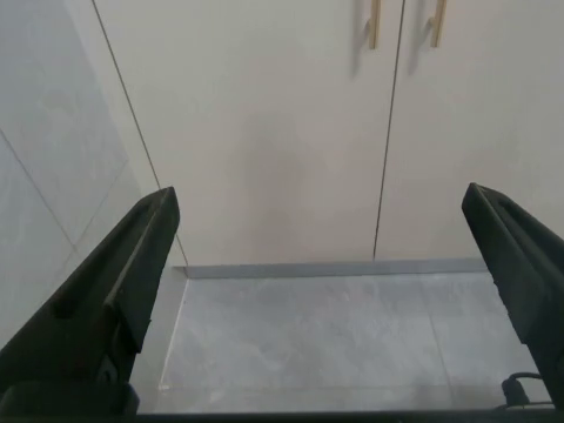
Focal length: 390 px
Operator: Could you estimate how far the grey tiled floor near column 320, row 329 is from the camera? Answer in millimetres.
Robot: Around 829 millimetres
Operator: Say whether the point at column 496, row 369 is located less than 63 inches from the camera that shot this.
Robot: Yes
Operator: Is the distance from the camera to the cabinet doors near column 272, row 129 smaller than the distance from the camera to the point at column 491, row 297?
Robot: Yes
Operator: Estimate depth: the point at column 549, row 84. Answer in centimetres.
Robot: Around 57.1 centimetres
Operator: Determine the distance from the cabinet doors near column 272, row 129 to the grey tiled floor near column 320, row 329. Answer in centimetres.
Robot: Around 45.2 centimetres
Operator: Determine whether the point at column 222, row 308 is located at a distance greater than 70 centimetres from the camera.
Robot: Yes
